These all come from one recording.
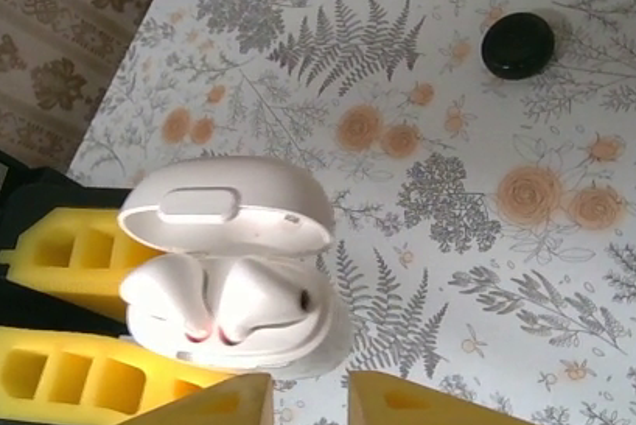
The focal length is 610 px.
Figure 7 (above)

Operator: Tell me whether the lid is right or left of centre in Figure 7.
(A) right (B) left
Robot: (B) left
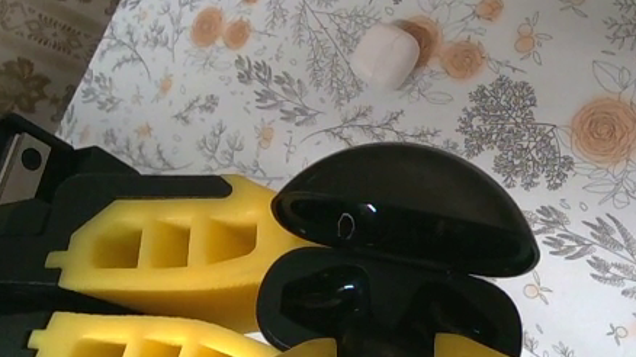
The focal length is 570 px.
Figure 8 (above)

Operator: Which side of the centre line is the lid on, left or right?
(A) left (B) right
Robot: (B) right
